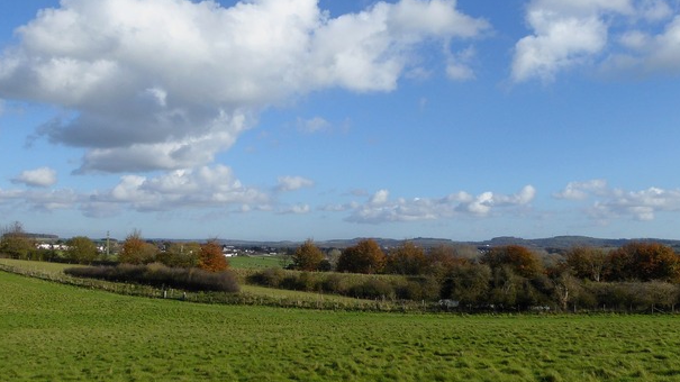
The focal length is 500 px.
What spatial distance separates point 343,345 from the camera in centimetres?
1871

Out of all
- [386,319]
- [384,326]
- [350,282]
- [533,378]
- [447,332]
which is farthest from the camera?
[350,282]

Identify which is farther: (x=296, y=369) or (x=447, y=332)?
(x=447, y=332)

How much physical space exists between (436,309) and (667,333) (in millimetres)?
27432

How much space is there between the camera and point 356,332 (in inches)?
991

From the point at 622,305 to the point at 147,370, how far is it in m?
48.5

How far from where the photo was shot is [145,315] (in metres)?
38.6

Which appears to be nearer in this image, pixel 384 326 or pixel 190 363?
pixel 190 363

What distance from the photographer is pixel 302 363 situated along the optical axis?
1428 cm

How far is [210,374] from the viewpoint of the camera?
42.6ft

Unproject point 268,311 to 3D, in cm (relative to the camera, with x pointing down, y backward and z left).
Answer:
(1089, -4416, 649)

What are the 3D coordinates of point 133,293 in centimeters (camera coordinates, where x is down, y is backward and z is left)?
(1204, -5684, 2414)

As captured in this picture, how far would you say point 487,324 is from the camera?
2967 centimetres

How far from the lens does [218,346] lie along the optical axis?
19.4 metres

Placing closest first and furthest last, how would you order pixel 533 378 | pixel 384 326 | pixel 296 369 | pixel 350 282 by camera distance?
pixel 533 378 → pixel 296 369 → pixel 384 326 → pixel 350 282

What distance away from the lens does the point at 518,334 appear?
69.1 feet

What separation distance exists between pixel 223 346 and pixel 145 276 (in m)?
57.6

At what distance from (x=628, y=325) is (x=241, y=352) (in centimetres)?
1938

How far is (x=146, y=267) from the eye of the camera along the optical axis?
72.9m

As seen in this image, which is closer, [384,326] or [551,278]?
[384,326]

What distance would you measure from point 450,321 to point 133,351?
21392 millimetres

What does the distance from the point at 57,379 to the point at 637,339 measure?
60.8 feet

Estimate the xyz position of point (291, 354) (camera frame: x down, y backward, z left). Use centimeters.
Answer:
(553, -1659, 164)
